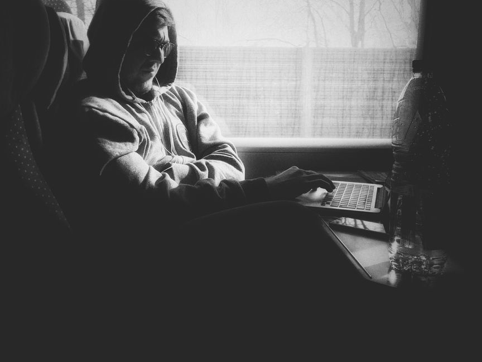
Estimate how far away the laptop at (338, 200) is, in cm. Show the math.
Edges: (298, 197), (384, 205)
True size ≈ 23.5 cm
Apparent size = √((384 - 298)² + (205 - 197)²) = 86 px
Focal length ≈ 410 px
Distance from the camera = focal length · true size / apparent size = 410 · 23.5 / 86 = 112.0 cm
